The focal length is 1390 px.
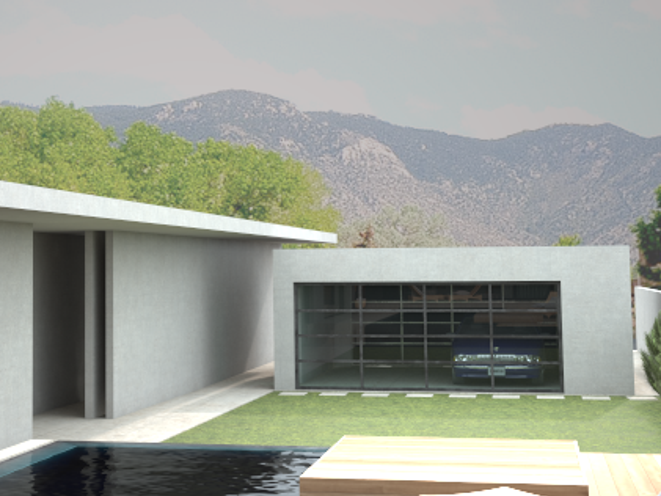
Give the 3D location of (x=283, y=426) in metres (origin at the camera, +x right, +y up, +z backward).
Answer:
(-0.73, -2.68, -21.27)

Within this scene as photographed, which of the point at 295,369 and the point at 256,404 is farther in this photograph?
the point at 295,369

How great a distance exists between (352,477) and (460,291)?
1744 cm

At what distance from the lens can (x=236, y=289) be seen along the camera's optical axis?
104 ft

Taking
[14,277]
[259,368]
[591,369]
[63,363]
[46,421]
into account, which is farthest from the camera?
[259,368]

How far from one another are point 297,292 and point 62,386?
575cm

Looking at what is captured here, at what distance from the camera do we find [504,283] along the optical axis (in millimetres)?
27276

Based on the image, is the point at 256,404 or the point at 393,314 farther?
the point at 393,314

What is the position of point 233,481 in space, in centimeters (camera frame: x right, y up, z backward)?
(-81, -192, -1163)

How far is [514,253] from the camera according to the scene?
27.2 meters

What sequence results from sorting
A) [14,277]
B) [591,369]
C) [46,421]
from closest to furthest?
[14,277] < [46,421] < [591,369]

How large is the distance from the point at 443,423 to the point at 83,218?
24.4 ft

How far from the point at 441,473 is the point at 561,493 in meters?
0.92

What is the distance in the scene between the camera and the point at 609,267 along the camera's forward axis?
1059 inches

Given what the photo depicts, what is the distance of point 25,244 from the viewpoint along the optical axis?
1812 cm

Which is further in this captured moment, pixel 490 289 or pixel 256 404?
pixel 490 289

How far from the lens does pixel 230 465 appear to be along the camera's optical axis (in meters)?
12.5

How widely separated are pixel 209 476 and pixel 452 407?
1297 cm

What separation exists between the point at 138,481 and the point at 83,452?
6.24 ft

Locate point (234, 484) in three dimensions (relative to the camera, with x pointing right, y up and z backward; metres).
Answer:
(-0.79, -1.91, -11.46)

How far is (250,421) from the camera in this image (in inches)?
863

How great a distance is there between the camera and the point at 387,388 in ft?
90.4

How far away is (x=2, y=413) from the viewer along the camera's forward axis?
17.3 metres
